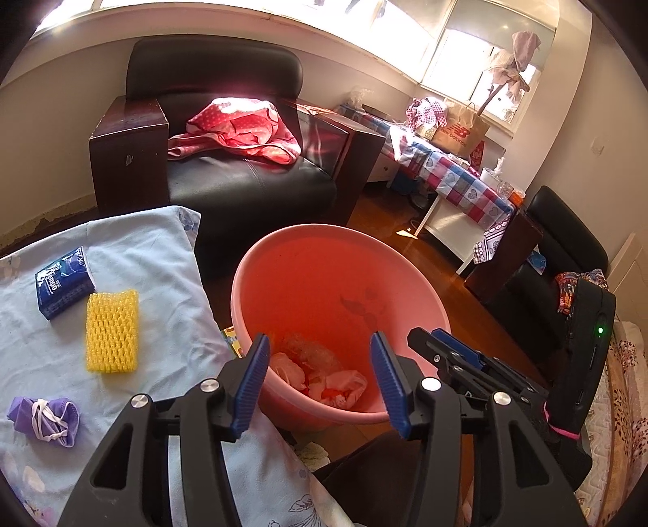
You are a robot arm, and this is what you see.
foreground pick, the spot at (x=178, y=184) vs the spot at (x=453, y=156): the spot at (x=178, y=184)
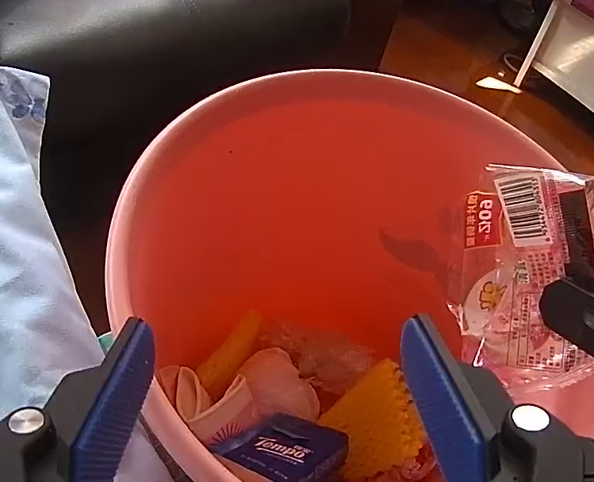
foreground pick, the spot at (x=465, y=80) vs the spot at (x=18, y=301): the spot at (x=18, y=301)
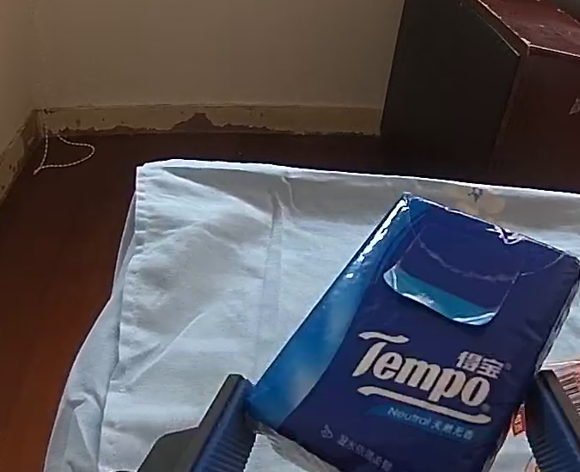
foreground pick, the spot at (x=13, y=13) vs the spot at (x=160, y=180): the spot at (x=160, y=180)
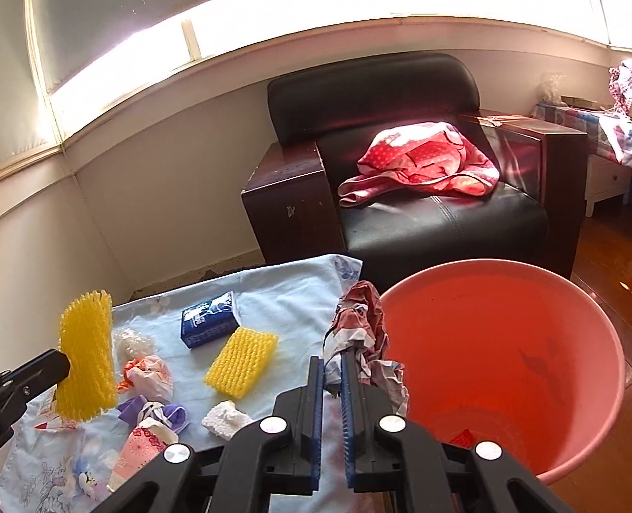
foreground pick, the spot at (x=362, y=132) vs the spot at (x=234, y=147): the spot at (x=362, y=132)
